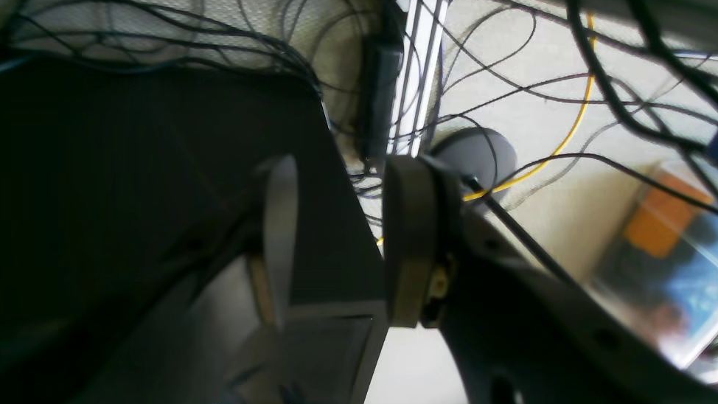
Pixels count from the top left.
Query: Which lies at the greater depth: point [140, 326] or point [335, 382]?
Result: Farther: point [335, 382]
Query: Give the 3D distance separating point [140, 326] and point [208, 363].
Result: Roughly 2.1cm in a straight line.
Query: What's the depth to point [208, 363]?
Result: Somewhere near 7.8cm.
